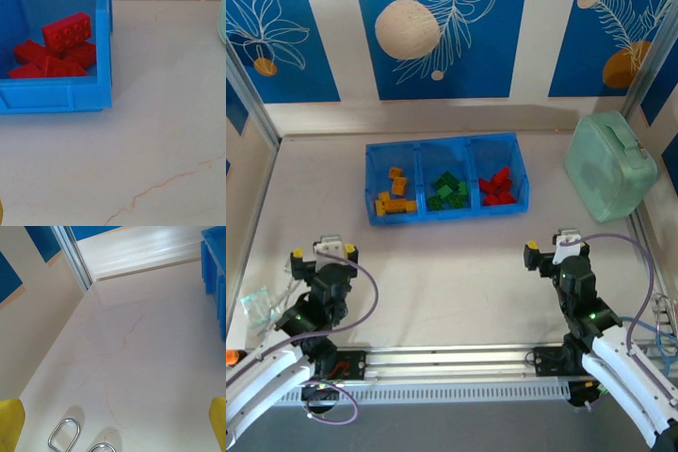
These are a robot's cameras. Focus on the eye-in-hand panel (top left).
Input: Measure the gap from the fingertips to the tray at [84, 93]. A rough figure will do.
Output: 176 millimeters.
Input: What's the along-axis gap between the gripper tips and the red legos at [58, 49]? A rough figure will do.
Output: 257 millimeters.
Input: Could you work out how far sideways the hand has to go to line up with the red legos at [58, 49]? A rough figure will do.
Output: Left by 89 millimeters.
